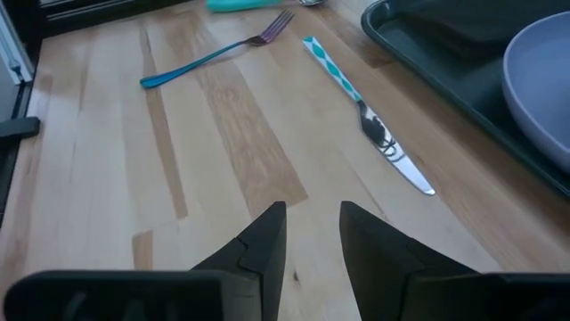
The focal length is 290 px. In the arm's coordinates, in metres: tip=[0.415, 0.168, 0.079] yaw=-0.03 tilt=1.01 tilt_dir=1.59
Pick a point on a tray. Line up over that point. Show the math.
Tray: pixel (464, 79)
Where the gripper would land: (313, 279)
Offset right in the picture ≈ 0.157 m
Offset up in the picture ≈ 0.186 m
Picture right, in the arm's axes = (cos(yaw), sin(yaw)) = (cos(-0.03), sin(-0.03)) = (1.000, -0.030)
Picture up, in the arm's axes = (-sin(yaw), cos(yaw)) = (0.030, 1.000)
Move = offset right · picture right + offset up · picture up = 0.157 · (1.000, -0.030) + 0.186 · (0.030, 1.000) = (0.163, 0.181) m
Goal = tip + move = (0.415, 0.168) + (0.163, 0.181) = (0.578, 0.349) m
Length of the move = √(0.163² + 0.181²) = 0.244 m
Already lined up (within 0.02 m)? 0.244 ≥ 0.02, so no
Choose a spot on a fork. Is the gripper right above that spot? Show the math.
Fork: pixel (264, 38)
Where the gripper would land: (313, 279)
Offset right in the picture ≈ -0.048 m
Offset up in the picture ≈ 0.286 m
Picture right, in the arm's axes = (cos(yaw), sin(yaw)) = (cos(-0.03), sin(-0.03)) = (1.000, -0.030)
Picture up, in the arm's axes = (-sin(yaw), cos(yaw)) = (0.030, 1.000)
Move = offset right · picture right + offset up · picture up = -0.048 · (1.000, -0.030) + 0.286 · (0.030, 1.000) = (-0.039, 0.287) m
Goal = tip + move = (0.415, 0.168) + (-0.039, 0.287) = (0.376, 0.455) m
Length of the move = √((-0.039)² + 0.287²) = 0.290 m
Lined up (within 0.02 m)? 0.290 ≥ 0.02, so no
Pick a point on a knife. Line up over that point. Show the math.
Knife: pixel (375, 129)
Where the gripper would land: (313, 279)
Offset right in the picture ≈ 0.060 m
Offset up in the picture ≈ 0.126 m
Picture right, in the arm's axes = (cos(yaw), sin(yaw)) = (cos(-0.03), sin(-0.03)) = (1.000, -0.030)
Picture up, in the arm's axes = (-sin(yaw), cos(yaw)) = (0.030, 1.000)
Move = offset right · picture right + offset up · picture up = 0.060 · (1.000, -0.030) + 0.126 · (0.030, 1.000) = (0.064, 0.124) m
Goal = tip + move = (0.415, 0.168) + (0.064, 0.124) = (0.479, 0.292) m
Length of the move = √(0.064² + 0.124²) = 0.140 m
Already lined up (within 0.02 m)? 0.140 ≥ 0.02, so no
